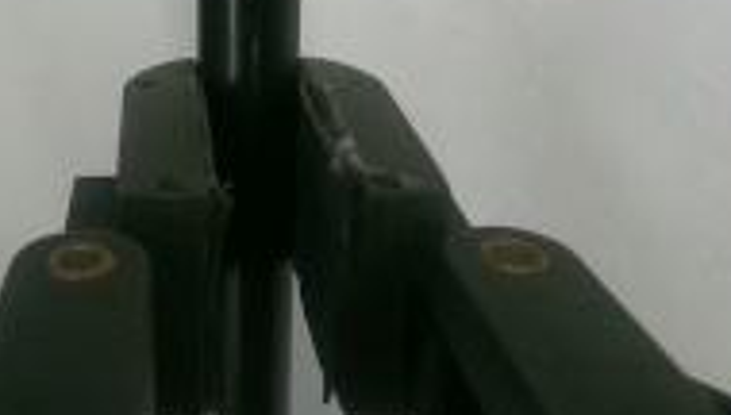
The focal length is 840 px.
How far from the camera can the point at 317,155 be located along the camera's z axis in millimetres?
83

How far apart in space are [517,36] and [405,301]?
0.274ft

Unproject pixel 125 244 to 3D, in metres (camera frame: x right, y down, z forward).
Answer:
(-0.022, 0.003, 0.073)

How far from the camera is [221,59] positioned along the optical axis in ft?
0.267

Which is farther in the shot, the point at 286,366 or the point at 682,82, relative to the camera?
the point at 682,82

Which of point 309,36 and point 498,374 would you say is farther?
point 309,36

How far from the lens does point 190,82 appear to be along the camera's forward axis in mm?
86

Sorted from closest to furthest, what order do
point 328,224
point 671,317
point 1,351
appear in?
1. point 1,351
2. point 328,224
3. point 671,317

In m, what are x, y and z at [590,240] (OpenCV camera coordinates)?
(0.036, 0.005, 0.148)

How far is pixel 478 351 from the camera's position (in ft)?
0.230

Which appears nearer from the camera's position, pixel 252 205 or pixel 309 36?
pixel 252 205

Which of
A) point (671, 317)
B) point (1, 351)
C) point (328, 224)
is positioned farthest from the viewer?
point (671, 317)

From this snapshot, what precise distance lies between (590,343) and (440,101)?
88 millimetres

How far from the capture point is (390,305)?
0.262ft

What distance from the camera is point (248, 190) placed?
86 millimetres

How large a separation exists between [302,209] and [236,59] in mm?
17

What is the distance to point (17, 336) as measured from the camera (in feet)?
0.199

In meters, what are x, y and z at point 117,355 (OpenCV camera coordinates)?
(-0.018, 0.011, 0.060)

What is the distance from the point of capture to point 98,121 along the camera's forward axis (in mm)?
155

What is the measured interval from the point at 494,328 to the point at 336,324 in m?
0.017

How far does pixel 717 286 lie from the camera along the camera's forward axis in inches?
5.77

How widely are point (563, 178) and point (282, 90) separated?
0.252 feet

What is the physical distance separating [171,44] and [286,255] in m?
0.079
